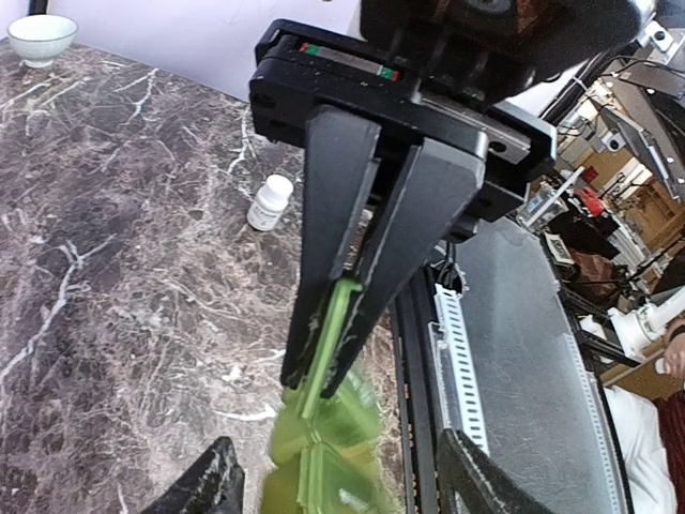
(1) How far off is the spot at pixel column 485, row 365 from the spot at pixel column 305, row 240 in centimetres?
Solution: 43.9 centimeters
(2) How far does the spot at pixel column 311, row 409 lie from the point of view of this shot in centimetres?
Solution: 9.3 centimeters
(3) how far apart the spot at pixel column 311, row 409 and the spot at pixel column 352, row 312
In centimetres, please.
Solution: 2.9 centimeters
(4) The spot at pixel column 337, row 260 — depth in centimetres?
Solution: 9.6 centimeters
